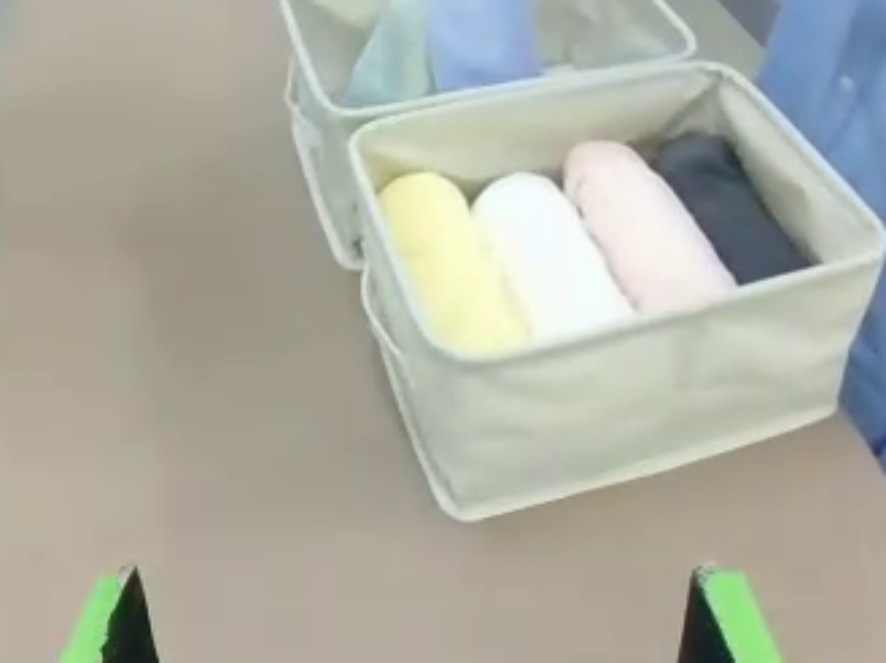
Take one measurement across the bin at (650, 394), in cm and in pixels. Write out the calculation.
Real span ≈ 26.3 cm
Edge pixels: (577, 79), (674, 466)
Apparent span = sqrt((674 - 577)^2 + (466 - 79)^2) = 399 px
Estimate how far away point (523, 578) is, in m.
0.55
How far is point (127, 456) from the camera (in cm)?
61.8
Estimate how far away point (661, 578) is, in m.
0.54
